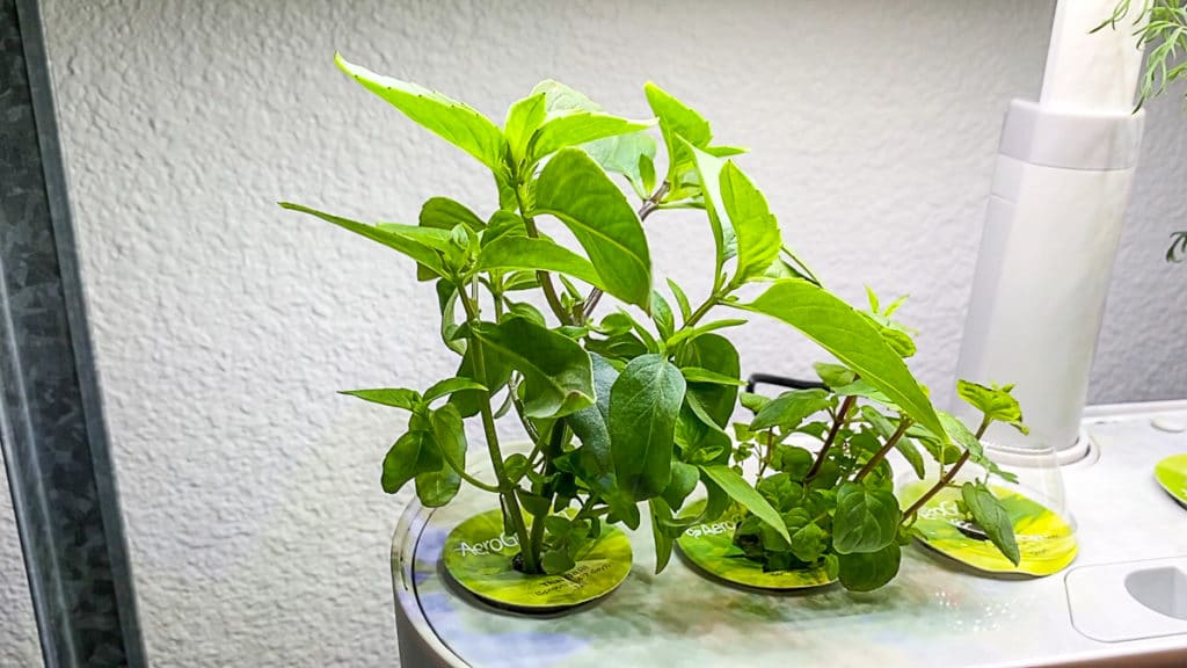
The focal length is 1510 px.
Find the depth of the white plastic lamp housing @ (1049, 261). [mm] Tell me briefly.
The camera sees the white plastic lamp housing @ (1049, 261) at a depth of 566 mm.

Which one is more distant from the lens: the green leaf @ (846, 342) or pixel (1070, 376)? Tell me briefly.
Depth comparison of the green leaf @ (846, 342) and pixel (1070, 376): the farther is pixel (1070, 376).

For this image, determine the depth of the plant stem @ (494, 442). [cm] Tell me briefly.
The camera sees the plant stem @ (494, 442) at a depth of 47.4 cm.

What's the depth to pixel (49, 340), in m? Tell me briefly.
Seen from the camera, pixel (49, 340) lies at a depth of 0.586 m.

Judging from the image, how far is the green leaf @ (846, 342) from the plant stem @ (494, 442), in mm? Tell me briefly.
Measured point to point, the green leaf @ (846, 342) and the plant stem @ (494, 442) are 118 mm apart.

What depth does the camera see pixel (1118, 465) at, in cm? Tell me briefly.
The camera is separated from pixel (1118, 465) by 60.7 cm.

